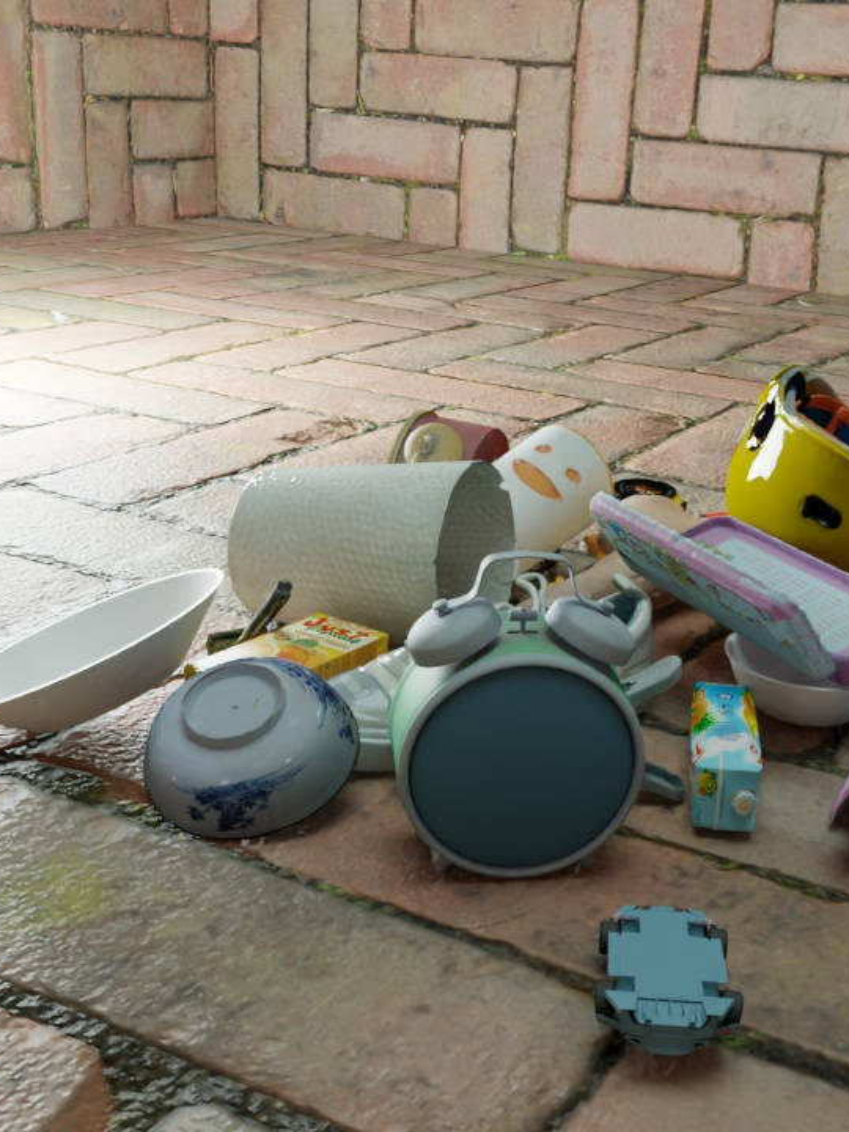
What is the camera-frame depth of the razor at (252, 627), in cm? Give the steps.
Opposite edges: (207, 653), (293, 587)
True size across the view ≈ 6.8 cm
Size in pixels = √((293 − 207)² + (653 − 587)²) = 108 px
Focal length ≈ 1440 px
Distance from the camera = focal length × true size / size in pixels = 1440 × 6.8 / 108 = 90.7 cm
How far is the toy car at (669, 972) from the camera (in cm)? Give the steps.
Opposite edges: (671, 906), (671, 1056)
True size across the view ≈ 6.4 cm
Size in pixels = 1056 − 906 = 150 px
Distance from the camera = focal length × true size / size in pixels = 1440 × 6.4 / 150 = 61.4 cm
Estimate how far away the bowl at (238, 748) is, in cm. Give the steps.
Opposite edges: (144, 748), (358, 748)
True size across the view ≈ 11.2 cm
Size in pixels = 358 − 144 = 214 px
Distance from the camera = focal length × true size / size in pixels = 1440 × 11.2 / 214 = 75.4 cm
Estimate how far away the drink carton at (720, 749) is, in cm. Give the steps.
Opposite edges: (730, 684), (722, 832)
True size across the view ≈ 8.4 cm
Size in pixels = √((730 − 722)² + (832 − 684)²) = 148 px
Distance from the camera = focal length × true size / size in pixels = 1440 × 8.4 / 148 = 81.7 cm
